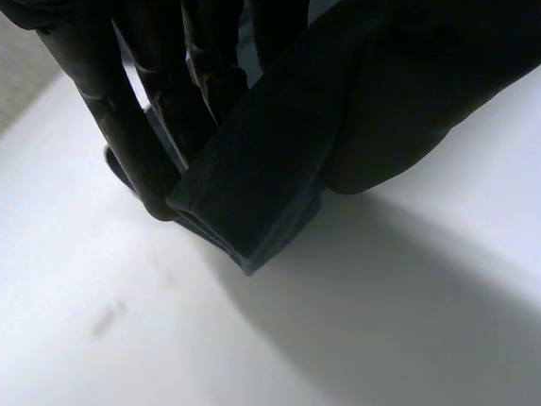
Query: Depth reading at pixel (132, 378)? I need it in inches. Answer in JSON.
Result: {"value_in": 7.1}
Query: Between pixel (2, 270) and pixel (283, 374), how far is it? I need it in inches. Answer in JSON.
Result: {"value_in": 11.8}
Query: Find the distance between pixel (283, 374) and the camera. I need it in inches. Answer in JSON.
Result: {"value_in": 5.8}
